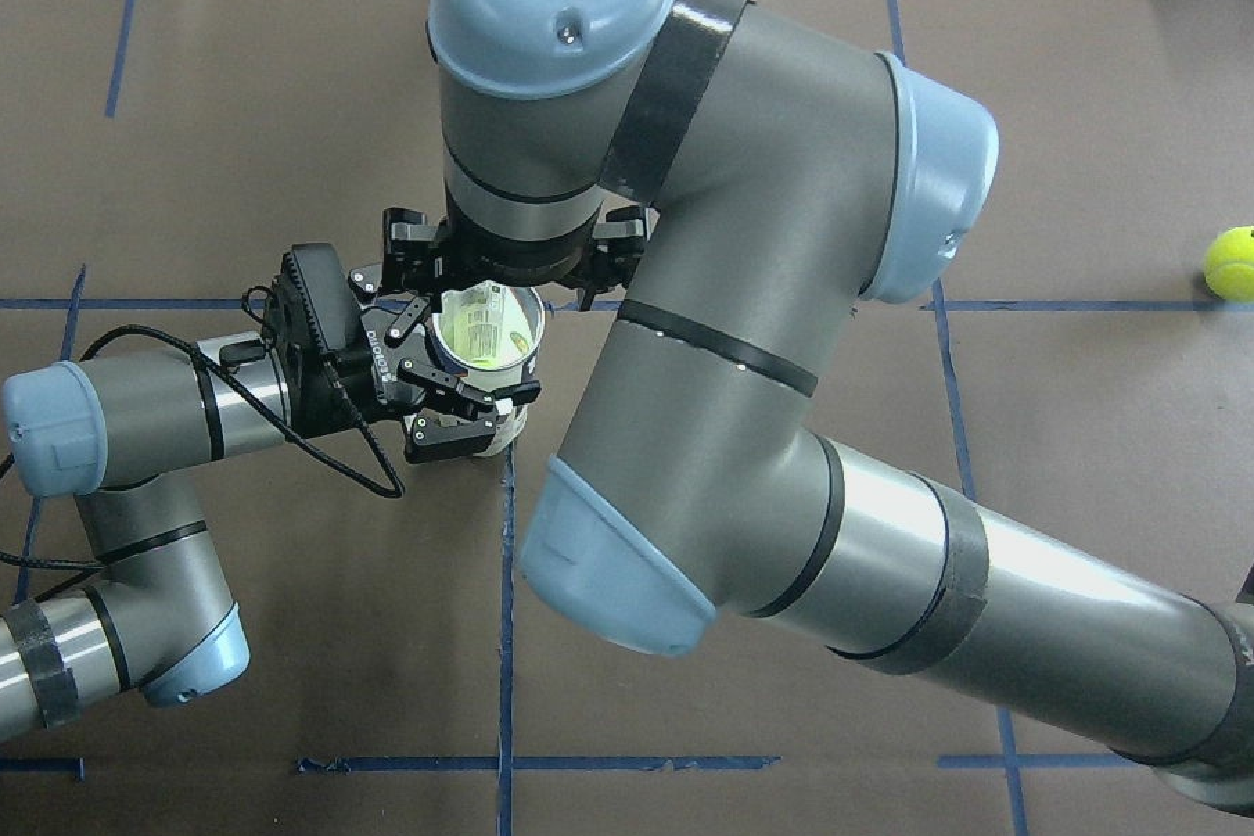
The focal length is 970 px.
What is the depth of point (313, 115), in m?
0.97
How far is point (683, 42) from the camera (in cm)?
30.7
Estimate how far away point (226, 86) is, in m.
0.98
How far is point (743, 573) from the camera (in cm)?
33.4
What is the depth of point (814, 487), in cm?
33.4
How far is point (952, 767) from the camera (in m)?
0.76
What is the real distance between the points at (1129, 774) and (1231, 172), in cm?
59.4
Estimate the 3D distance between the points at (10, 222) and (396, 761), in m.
0.63
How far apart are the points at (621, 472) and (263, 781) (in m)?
0.56
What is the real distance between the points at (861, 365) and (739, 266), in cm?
61.8
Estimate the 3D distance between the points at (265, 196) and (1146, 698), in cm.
81.4
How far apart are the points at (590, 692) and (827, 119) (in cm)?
56.6
